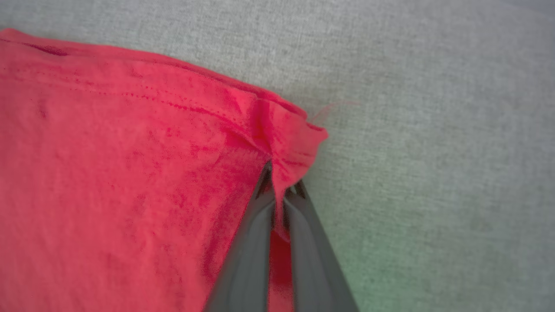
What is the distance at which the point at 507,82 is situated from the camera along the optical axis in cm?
10.6

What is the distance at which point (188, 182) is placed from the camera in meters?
0.113

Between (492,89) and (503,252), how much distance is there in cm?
8.4

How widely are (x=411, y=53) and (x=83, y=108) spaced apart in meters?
0.186

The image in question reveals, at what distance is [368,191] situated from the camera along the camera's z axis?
108mm

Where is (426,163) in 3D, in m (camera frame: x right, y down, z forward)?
(0.077, 0.005, 0.106)

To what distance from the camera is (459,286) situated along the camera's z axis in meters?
0.099

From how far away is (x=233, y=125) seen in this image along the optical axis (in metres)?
0.112

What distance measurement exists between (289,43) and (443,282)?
0.146 metres

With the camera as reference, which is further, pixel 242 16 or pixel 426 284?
pixel 242 16

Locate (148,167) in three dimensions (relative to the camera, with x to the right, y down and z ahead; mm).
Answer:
(-73, 8, 120)

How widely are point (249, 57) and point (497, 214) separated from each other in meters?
0.151

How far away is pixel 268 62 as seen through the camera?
118mm

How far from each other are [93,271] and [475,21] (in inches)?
9.79

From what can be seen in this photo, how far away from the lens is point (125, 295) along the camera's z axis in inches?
4.18

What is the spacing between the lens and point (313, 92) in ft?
0.374

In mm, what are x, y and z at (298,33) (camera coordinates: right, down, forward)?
(13, -67, 116)

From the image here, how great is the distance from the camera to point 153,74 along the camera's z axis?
0.115 meters

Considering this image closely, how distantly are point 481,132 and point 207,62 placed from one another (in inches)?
5.97
